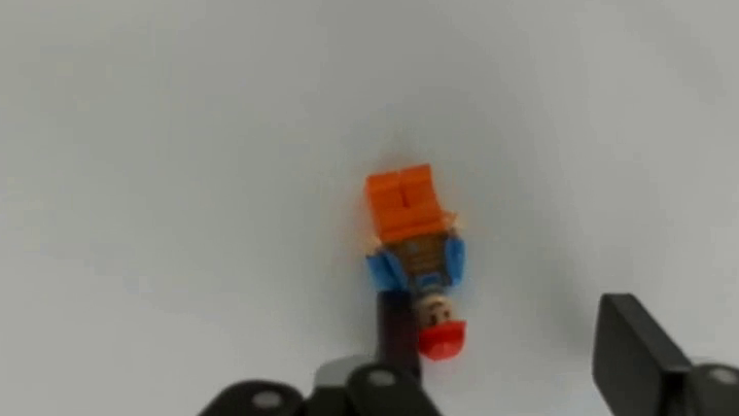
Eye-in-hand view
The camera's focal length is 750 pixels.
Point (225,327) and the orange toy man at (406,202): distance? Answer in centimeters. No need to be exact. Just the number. 5
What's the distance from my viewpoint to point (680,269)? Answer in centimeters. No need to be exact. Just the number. 18
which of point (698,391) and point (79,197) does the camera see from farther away point (79,197)
